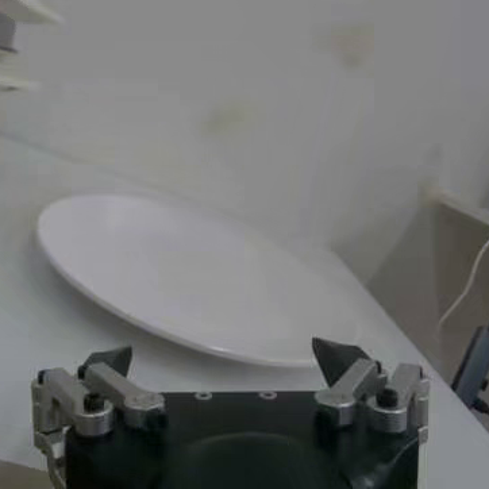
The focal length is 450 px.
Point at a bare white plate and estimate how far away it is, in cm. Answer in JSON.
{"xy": [181, 270], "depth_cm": 45.9}
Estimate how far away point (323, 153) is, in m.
0.755
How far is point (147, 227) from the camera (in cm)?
52.1
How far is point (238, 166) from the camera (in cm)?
75.6
